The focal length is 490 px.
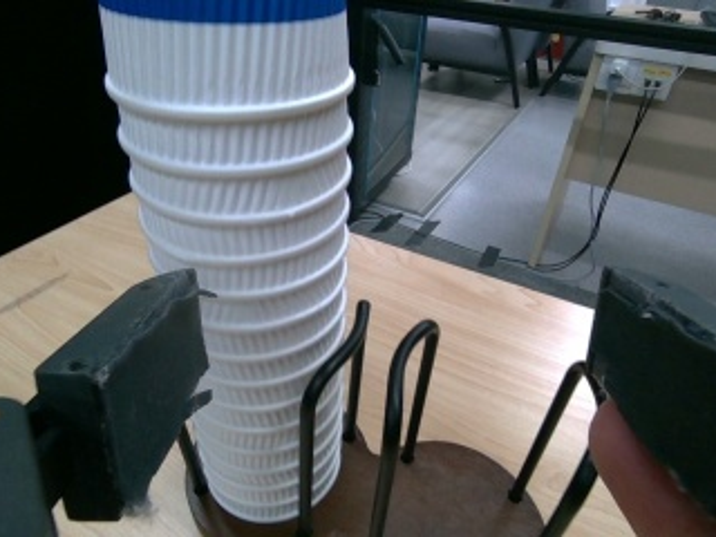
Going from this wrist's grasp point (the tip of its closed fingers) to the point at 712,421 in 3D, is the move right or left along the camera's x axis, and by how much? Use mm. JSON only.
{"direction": "right", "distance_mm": 41}

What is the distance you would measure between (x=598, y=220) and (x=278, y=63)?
1.51 meters

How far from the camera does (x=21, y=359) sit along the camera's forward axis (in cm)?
35.3

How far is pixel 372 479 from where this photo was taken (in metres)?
0.28

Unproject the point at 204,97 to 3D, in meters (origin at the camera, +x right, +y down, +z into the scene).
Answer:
(-0.041, -0.046, 0.130)

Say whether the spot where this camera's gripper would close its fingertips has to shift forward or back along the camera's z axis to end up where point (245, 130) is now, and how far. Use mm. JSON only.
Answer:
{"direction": "forward", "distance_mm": 23}

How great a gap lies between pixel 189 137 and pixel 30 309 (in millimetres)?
351

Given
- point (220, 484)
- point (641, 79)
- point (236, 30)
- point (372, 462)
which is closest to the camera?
point (236, 30)

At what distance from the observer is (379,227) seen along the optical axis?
1.81m

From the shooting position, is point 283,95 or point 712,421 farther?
point 283,95

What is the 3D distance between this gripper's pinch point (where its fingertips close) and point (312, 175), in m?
0.06

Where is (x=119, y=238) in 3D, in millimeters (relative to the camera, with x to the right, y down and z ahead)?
(-241, -31, 488)

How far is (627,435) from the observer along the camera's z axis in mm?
87

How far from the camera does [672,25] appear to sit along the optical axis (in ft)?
2.77

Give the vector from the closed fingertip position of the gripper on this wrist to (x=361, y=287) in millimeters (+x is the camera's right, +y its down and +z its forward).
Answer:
(-6, 9, 330)

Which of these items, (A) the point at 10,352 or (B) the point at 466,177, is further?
(B) the point at 466,177

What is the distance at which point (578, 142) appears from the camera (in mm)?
1359

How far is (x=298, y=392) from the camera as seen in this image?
8.01 inches

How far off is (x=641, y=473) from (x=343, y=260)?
12.9 centimetres

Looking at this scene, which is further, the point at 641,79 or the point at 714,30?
the point at 641,79

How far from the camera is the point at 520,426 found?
328mm

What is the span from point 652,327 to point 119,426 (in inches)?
3.30

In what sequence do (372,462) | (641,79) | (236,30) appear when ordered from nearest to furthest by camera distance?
(236,30) < (372,462) < (641,79)

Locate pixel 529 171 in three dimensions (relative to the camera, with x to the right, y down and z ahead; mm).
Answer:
(805, -459, 2287)

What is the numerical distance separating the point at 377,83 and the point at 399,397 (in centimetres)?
145.1

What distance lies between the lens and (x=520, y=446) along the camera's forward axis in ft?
1.03

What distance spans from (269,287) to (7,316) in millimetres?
339
